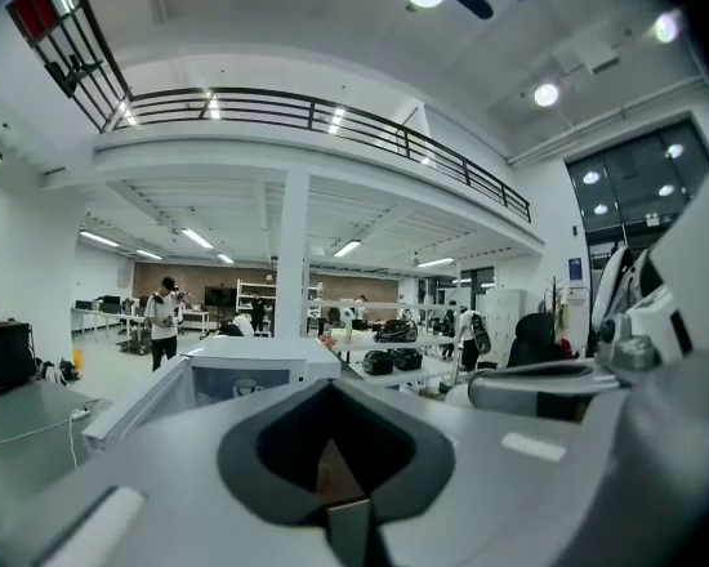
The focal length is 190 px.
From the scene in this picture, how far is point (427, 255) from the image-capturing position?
4.89m

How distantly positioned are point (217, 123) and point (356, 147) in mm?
1313

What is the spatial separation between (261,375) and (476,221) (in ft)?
9.79

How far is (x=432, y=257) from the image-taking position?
4871mm

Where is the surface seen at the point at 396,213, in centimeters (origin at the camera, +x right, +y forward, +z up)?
(59.9, 266.3, 98.7)

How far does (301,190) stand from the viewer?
5.084ft

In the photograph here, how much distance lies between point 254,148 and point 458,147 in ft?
11.34

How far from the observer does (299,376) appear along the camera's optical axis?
480mm

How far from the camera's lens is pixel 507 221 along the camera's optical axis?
9.313 ft

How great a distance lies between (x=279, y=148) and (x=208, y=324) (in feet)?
18.28

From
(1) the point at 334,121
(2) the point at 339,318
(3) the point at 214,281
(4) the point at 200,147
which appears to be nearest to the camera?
(4) the point at 200,147

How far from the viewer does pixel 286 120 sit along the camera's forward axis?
1.77 meters

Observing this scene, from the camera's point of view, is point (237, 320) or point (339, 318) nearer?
point (237, 320)

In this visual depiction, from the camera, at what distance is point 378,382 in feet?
6.10

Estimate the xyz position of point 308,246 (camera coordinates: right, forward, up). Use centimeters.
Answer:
(-38.9, 162.1, 31.9)

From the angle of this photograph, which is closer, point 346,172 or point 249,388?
point 249,388

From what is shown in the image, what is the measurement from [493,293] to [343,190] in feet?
14.66

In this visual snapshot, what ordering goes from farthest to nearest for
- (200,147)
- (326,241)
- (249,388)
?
(326,241), (200,147), (249,388)

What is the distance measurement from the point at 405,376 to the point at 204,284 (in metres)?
5.86

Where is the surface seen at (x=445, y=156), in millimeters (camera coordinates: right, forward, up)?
(1433, 2613, 1940)

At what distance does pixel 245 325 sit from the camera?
453.3 cm

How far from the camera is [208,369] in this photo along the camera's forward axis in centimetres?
41.3

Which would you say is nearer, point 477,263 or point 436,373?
point 436,373
